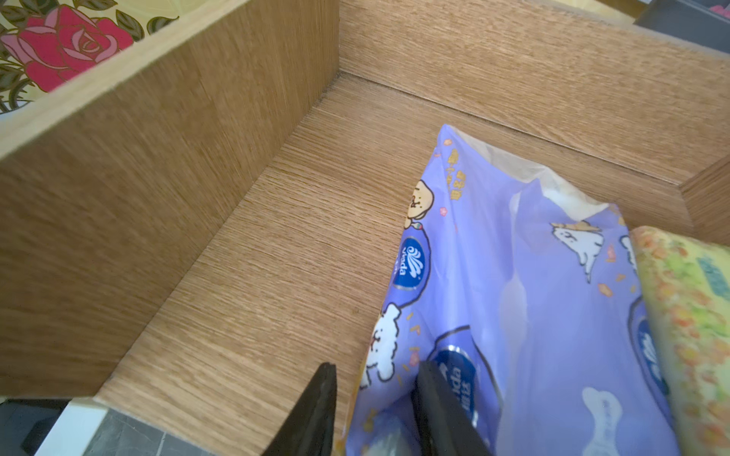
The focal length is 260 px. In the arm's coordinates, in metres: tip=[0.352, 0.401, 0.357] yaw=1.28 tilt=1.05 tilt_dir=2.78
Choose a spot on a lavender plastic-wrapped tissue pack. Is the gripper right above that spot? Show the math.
Lavender plastic-wrapped tissue pack: pixel (559, 330)
Going straight down, the gripper lands at: (374, 375)
Gap right in the picture ≈ 0.067 m
Gap up in the picture ≈ 0.014 m
Picture right, in the arm's axes = (cos(yaw), sin(yaw)) = (cos(1.28), sin(1.28)) = (0.287, 0.958)
Picture up, in the arm's axes = (-sin(yaw), cos(yaw)) = (-0.958, 0.287)
Move = gap right × picture right + gap up × picture up = 0.067 × (0.287, 0.958) + 0.014 × (-0.958, 0.287) = (0.006, 0.068) m
New position = tip + move = (0.352, 0.401) + (0.006, 0.068) = (0.358, 0.469) m
Distance to move = √(0.006² + 0.068²) = 0.068 m
Lined up (within 0.02 m)? 0.068 ≥ 0.02, so no
